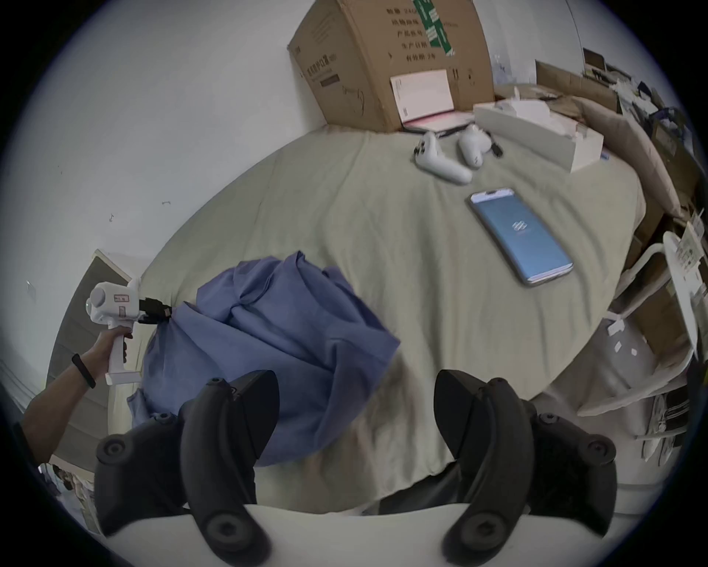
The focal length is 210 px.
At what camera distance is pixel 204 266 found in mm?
401

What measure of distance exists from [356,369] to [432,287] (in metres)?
0.104

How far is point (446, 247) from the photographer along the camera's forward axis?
0.212 meters

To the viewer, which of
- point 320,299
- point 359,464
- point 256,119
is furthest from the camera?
point 256,119

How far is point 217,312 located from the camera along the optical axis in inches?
9.49

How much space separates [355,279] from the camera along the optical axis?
0.228 meters

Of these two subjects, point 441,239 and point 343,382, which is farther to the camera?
point 441,239

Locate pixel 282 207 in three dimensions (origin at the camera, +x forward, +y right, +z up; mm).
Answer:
(399, -148, 157)

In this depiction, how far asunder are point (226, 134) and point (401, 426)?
1.175 meters

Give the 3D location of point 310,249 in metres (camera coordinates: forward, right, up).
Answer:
(0.285, -0.060, 0.048)

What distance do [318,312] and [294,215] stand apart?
232 mm

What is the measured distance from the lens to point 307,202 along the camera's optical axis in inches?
14.52

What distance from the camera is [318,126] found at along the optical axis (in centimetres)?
86.5

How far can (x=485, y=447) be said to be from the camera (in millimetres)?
49

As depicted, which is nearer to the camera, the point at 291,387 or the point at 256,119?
the point at 291,387

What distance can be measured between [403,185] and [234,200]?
0.571 metres

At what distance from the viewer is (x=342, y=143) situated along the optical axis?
1.758 feet

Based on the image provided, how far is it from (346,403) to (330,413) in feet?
0.052

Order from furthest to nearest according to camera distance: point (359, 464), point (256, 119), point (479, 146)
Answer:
point (256, 119), point (479, 146), point (359, 464)

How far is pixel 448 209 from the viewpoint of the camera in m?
0.244

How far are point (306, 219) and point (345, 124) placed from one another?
0.642 metres

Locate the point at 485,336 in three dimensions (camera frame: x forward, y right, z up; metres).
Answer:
(0.149, 0.109, -0.044)

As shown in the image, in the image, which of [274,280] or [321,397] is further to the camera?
[274,280]
